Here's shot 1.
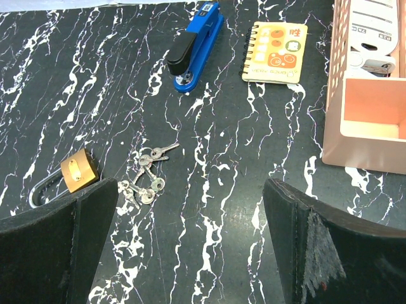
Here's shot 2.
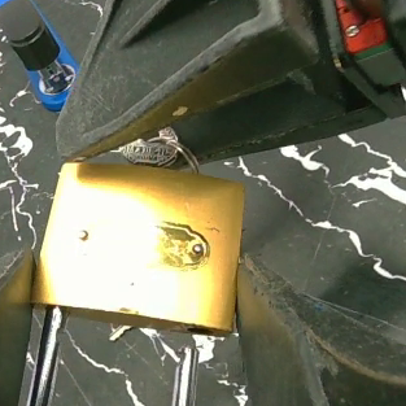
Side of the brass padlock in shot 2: left.
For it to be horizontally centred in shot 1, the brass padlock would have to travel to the right.
